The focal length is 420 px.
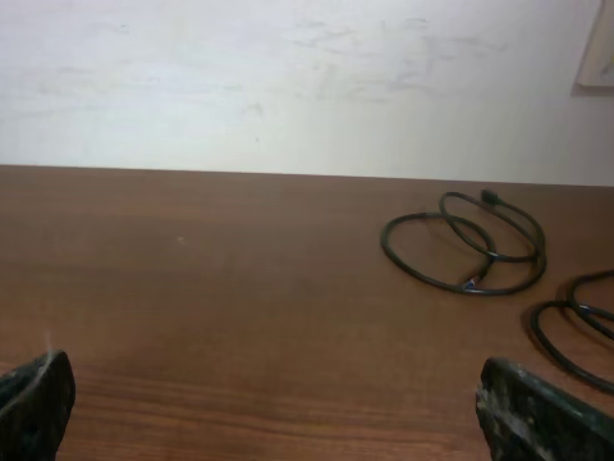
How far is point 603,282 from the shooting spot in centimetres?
42.6

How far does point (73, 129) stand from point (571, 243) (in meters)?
0.679

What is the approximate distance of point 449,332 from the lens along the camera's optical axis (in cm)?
35.4

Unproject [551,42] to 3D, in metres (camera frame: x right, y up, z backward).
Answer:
(0.304, 0.234, -0.533)

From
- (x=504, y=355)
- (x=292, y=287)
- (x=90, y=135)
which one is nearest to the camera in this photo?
(x=504, y=355)

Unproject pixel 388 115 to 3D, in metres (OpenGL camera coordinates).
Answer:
(0.111, 0.158, -0.582)

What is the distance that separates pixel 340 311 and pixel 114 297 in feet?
0.678

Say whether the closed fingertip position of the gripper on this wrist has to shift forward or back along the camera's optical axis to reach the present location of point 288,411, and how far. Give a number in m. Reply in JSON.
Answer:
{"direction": "forward", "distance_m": 0.185}

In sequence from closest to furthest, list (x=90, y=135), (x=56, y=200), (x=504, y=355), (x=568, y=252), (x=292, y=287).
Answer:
(x=504, y=355)
(x=292, y=287)
(x=568, y=252)
(x=56, y=200)
(x=90, y=135)

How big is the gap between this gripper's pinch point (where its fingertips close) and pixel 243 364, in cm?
23.1

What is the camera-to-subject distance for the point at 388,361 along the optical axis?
322 mm

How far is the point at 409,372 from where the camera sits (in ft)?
1.033

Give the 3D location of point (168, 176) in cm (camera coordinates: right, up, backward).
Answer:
(-20.8, 8.1, -60.9)

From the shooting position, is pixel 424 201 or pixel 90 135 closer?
pixel 424 201

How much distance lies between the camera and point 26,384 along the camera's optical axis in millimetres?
74

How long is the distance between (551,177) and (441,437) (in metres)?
0.490

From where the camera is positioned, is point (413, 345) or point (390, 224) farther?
point (390, 224)

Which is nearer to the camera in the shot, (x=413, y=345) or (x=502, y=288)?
(x=413, y=345)

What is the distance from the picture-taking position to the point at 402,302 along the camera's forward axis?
1.261 feet

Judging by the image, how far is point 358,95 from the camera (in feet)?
1.868

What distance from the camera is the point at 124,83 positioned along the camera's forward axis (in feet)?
1.855

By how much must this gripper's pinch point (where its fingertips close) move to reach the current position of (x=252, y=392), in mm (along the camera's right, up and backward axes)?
(-32, -80, -196)

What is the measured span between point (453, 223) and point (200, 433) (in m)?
0.379

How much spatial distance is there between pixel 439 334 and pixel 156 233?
0.317 m

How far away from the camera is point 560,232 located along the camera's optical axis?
508mm

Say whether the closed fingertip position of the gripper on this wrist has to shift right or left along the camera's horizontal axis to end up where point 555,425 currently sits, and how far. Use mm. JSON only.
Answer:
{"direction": "right", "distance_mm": 49}

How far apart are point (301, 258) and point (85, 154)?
1.339 ft
